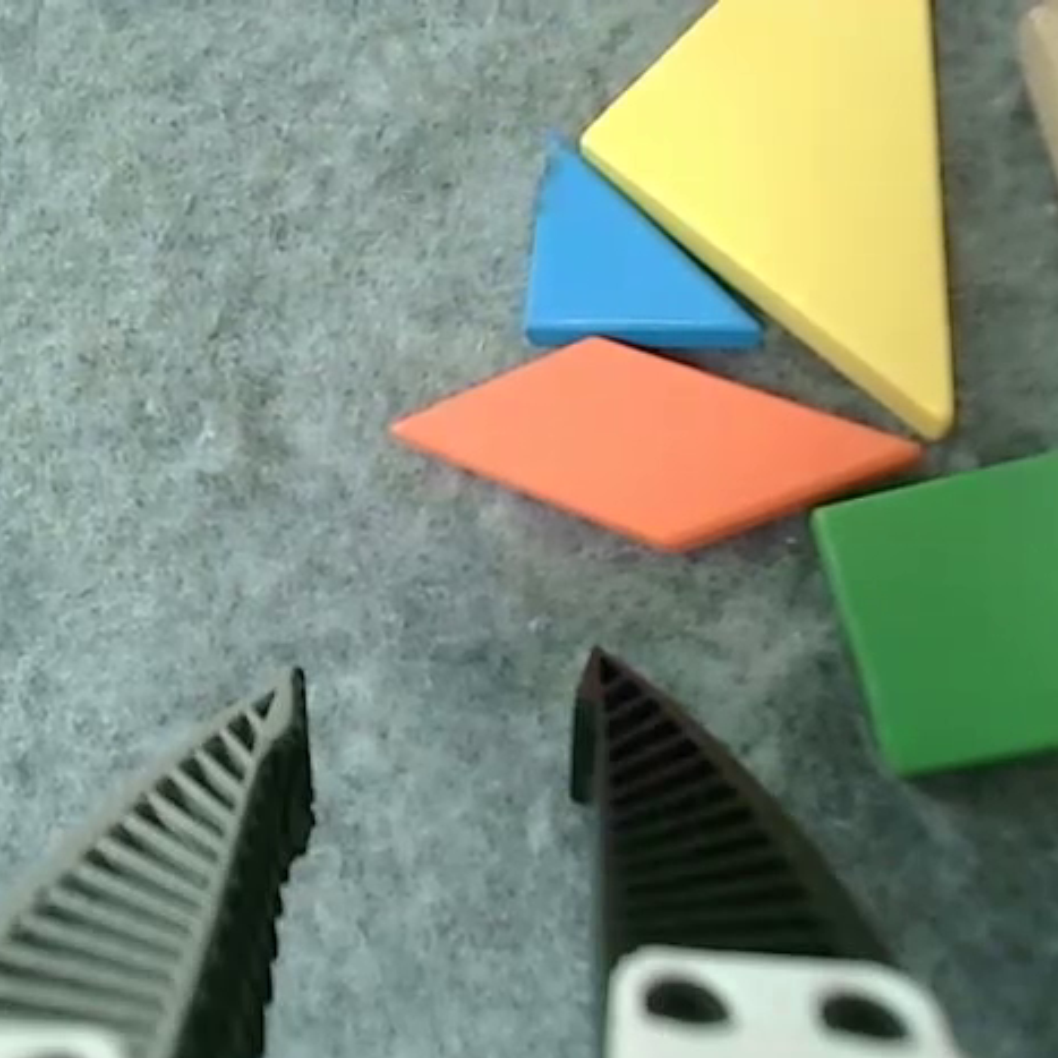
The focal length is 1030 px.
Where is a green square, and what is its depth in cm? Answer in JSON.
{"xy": [988, 599], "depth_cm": 11.6}
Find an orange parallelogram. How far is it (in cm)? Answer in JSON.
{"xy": [660, 442], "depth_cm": 13.5}
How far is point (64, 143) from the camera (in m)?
0.191
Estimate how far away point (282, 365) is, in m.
0.169
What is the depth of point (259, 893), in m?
0.100
